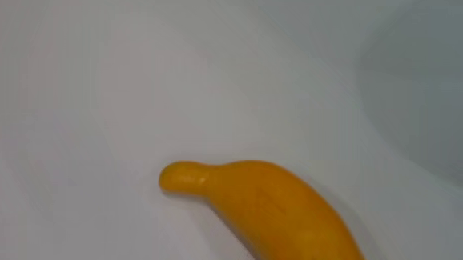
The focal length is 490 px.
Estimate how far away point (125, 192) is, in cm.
24.0
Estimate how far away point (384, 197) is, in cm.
22.6
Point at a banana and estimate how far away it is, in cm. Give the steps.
Position in the image: (299, 240)
Endpoints: (249, 249), (306, 183)
Apparent size = √((306 − 249)² + (249 − 183)²) = 87 px
True size ≈ 3.7 cm
Depth = focal length × true size / apparent size = 490 × 3.7 / 87 = 20.8 cm
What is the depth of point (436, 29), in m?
0.28
